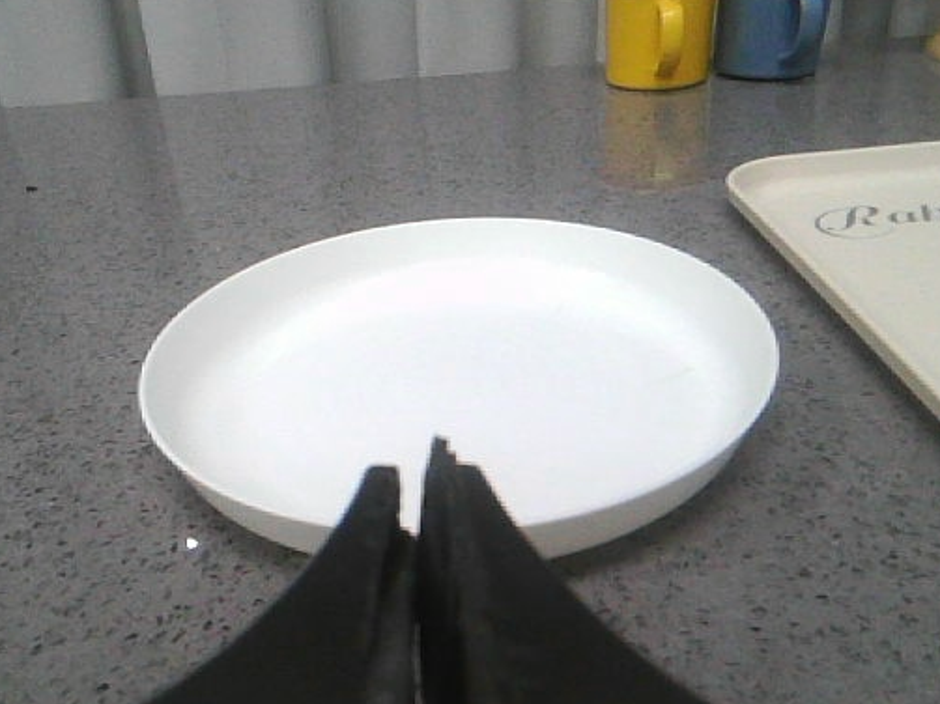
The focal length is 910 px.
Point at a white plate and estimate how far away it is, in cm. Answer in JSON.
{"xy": [589, 363], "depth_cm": 29.3}
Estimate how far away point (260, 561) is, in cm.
22.1
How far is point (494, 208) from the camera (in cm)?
43.4
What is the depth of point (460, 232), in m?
0.358
